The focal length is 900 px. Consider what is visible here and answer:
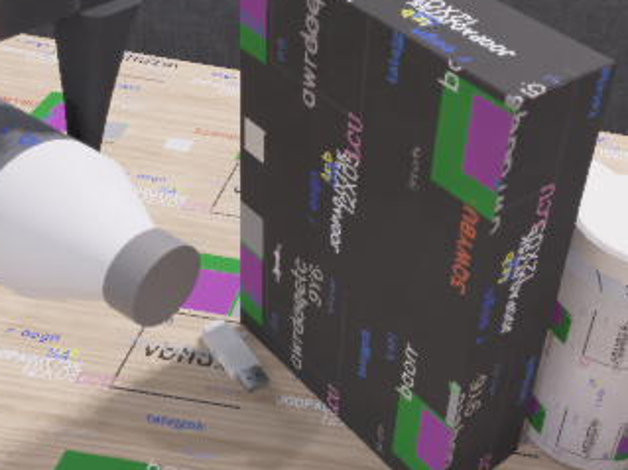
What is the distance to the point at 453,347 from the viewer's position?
14.28 inches

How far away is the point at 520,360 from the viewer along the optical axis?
395mm

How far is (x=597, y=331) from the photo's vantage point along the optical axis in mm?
383

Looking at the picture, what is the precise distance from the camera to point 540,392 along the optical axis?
430 millimetres
